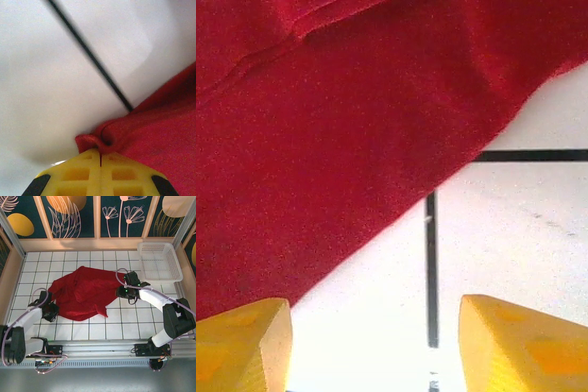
The t-shirt located at x=239, y=95 sits on which side of the fingers, left or right?
left
if the hand moves 7.8 in straight ahead, does it still fall short of the t-shirt located at x=239, y=95
no
by how far is the t-shirt located at x=239, y=95 above or below the gripper axis in the wrist cam image
In inches, please. Just the number. Positive means down.
-0.8
